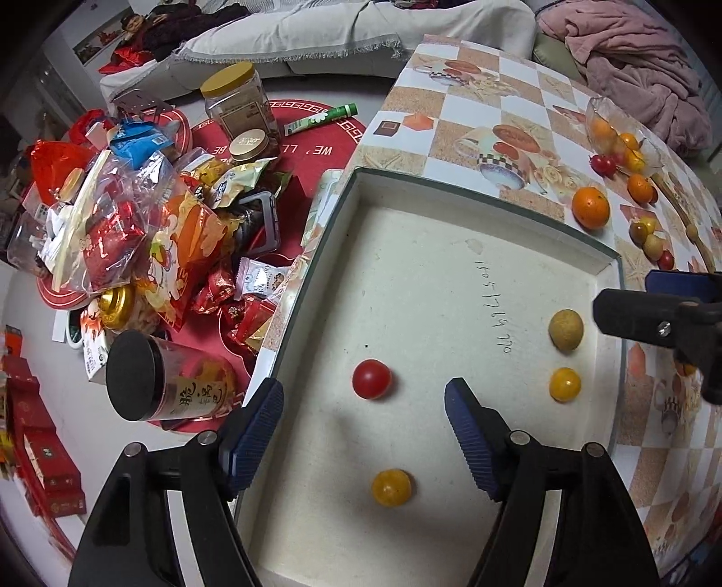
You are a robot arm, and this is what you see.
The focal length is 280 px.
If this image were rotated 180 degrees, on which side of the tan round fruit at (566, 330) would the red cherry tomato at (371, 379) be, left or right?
Right.
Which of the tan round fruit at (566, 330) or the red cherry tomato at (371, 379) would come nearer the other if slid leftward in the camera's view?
The tan round fruit.
